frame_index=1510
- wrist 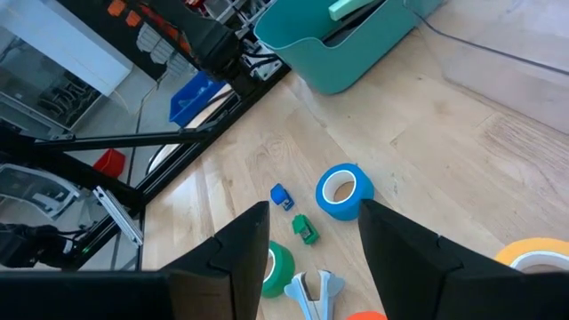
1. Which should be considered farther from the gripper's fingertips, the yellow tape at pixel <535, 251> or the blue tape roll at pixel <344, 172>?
the blue tape roll
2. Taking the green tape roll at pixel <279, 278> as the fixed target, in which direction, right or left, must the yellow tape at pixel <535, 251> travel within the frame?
left
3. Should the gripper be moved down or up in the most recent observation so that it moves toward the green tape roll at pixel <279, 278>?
down
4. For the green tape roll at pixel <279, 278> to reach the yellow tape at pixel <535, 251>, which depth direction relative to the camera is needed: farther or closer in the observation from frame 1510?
closer
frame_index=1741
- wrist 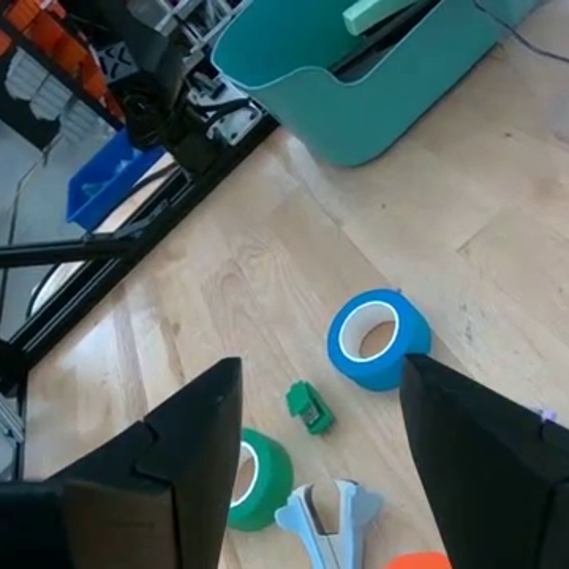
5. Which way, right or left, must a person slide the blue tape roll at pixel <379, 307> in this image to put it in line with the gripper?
left
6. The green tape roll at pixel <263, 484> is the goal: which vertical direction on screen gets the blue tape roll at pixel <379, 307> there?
down
